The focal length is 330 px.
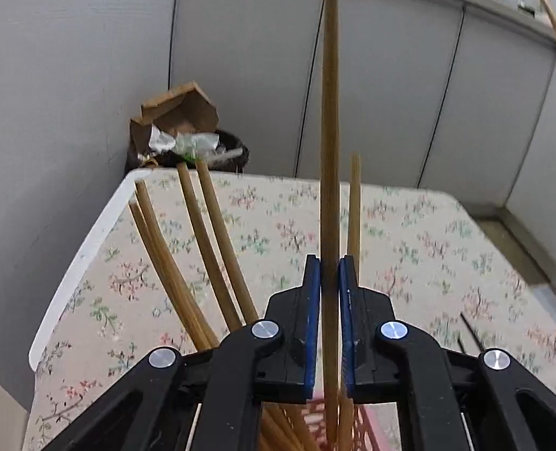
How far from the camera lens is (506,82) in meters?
0.78

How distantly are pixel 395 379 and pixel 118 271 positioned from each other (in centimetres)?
33.7

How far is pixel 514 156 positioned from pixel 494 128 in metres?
0.16

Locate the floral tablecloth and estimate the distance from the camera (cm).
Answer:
[439,242], 44.5 cm

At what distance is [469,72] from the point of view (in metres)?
0.77

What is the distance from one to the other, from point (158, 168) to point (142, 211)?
19.82 inches

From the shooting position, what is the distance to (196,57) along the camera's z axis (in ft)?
2.62

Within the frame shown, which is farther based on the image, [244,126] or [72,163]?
[244,126]

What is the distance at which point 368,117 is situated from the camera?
0.88 metres

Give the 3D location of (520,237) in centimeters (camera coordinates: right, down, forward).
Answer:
(87.0, 6.8, 97.0)

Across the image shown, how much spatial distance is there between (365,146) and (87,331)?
0.87 metres

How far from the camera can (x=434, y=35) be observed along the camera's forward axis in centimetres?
72.5

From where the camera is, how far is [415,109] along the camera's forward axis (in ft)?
2.81

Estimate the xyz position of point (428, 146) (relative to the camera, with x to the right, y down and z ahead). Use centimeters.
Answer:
(46.0, -24.0, 92.4)

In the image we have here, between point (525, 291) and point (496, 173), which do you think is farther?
point (496, 173)

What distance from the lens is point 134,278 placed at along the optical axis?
335mm

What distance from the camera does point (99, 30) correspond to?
17.23 inches

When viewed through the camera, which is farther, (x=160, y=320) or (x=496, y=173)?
(x=496, y=173)
